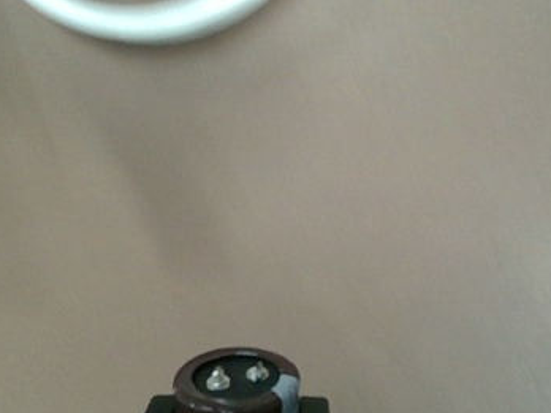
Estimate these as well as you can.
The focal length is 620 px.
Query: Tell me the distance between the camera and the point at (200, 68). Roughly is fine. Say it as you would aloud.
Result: Eleven inches
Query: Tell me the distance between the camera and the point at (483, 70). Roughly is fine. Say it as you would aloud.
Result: Ten inches
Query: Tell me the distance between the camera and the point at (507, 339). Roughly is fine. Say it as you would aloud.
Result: Eleven inches
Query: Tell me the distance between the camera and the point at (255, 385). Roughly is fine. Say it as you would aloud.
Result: Six inches
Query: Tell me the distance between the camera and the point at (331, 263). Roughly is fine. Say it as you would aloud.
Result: Eleven inches
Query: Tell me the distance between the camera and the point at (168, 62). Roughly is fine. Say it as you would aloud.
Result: Eleven inches
